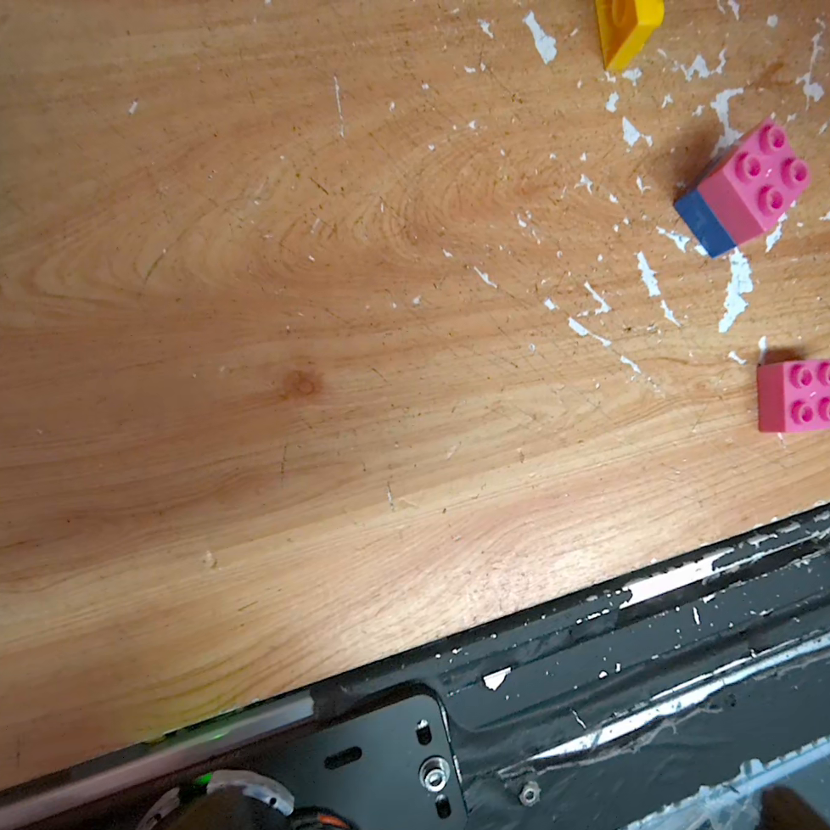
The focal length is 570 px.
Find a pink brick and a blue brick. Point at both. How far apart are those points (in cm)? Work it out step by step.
Pink brick: pixel (798, 387), depth ≈ 27.1 cm
Blue brick: pixel (696, 214), depth ≈ 26.2 cm
Offset across the image ≈ 8.9 cm
Depth offset = 27.1 - 26.2 = 0.9 cm
Straight-line distance = √(offset across the image² + depth offset²) = √(8.9² + 0.9²) = 8.9 cm
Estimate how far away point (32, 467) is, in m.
0.212
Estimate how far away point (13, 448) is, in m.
0.210
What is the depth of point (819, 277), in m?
0.291
